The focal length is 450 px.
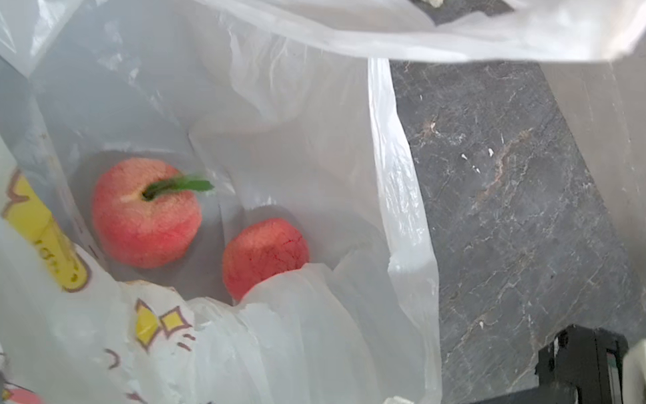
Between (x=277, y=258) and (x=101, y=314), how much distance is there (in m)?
0.14

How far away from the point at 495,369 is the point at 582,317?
6.43 inches

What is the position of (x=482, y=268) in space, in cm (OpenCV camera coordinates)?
(18.3, 7.1, 48.7)

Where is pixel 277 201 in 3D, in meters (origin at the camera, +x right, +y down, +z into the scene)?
(-0.031, -0.001, 0.371)

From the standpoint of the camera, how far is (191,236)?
0.35m

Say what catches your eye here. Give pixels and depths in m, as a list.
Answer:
- green stem (179, 185): 0.330 m

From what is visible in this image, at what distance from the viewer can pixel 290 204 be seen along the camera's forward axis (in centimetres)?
36.4

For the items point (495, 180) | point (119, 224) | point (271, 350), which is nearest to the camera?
point (271, 350)

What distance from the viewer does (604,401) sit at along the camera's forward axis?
15.8cm

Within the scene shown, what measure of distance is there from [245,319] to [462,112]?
0.41 metres

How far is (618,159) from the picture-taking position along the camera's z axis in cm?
62.8

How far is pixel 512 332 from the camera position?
0.47 metres

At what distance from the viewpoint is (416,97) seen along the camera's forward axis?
0.53m

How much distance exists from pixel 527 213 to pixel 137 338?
0.47 metres

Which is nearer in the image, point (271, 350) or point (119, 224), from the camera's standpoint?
point (271, 350)

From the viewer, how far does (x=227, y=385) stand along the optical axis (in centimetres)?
23.7

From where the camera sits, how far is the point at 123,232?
1.061ft
